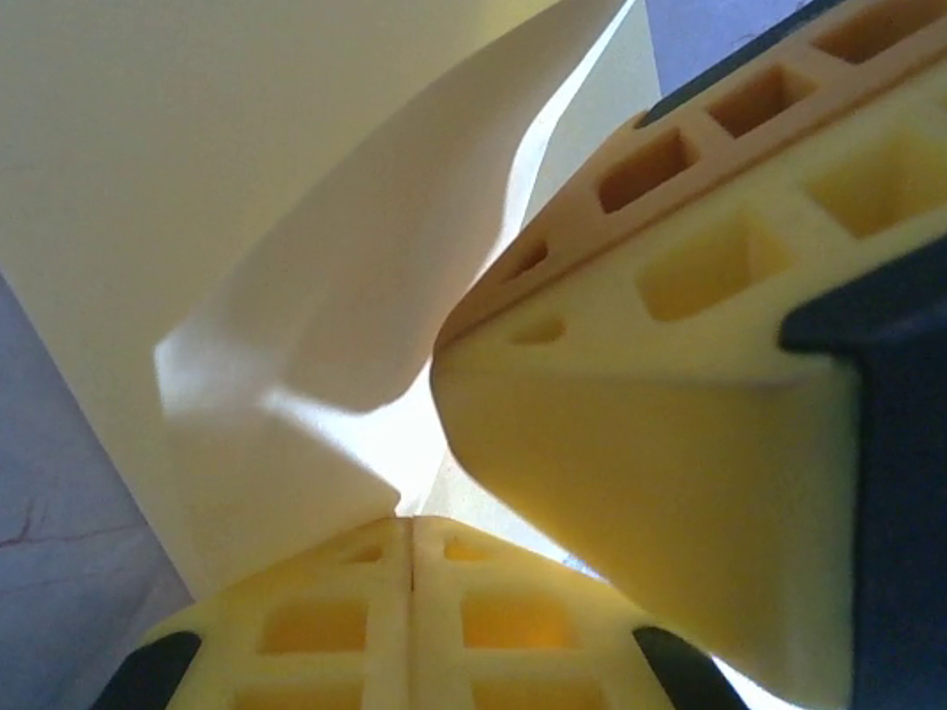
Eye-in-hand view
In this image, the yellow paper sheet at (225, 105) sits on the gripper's left.
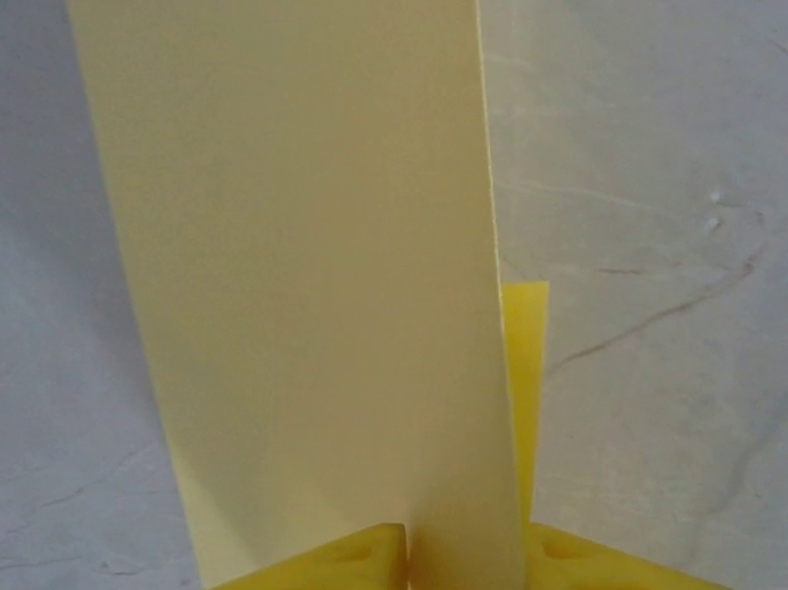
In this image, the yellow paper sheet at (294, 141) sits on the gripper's left.
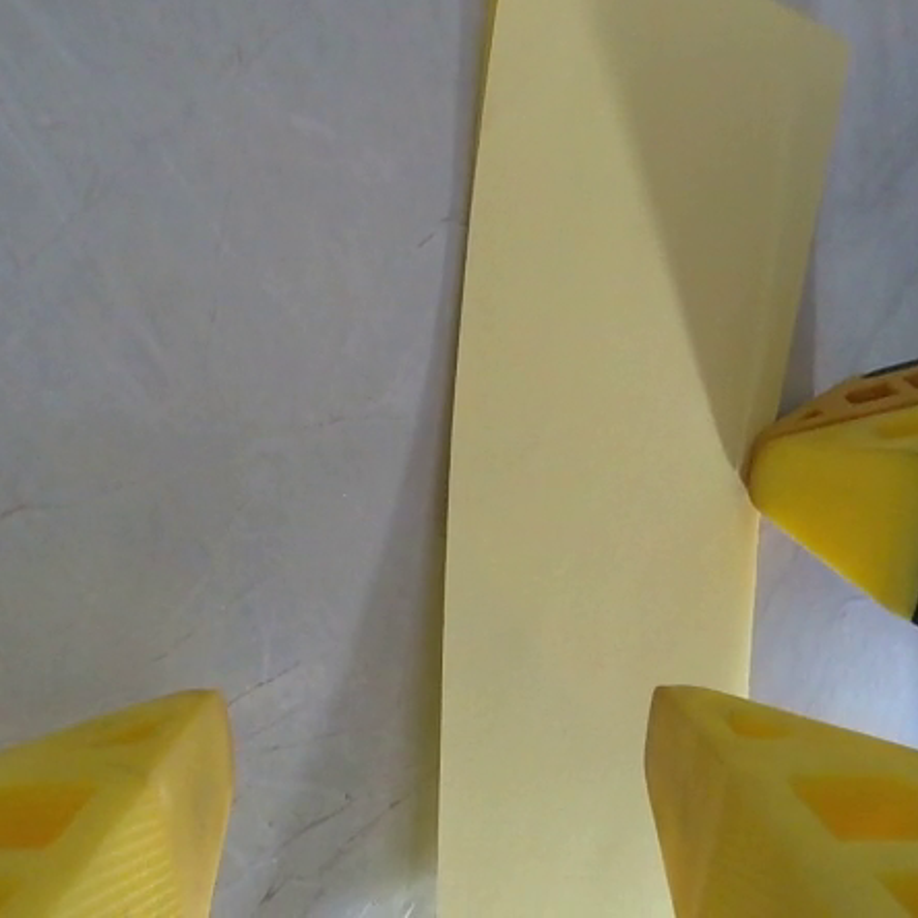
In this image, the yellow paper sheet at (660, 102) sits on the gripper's right.
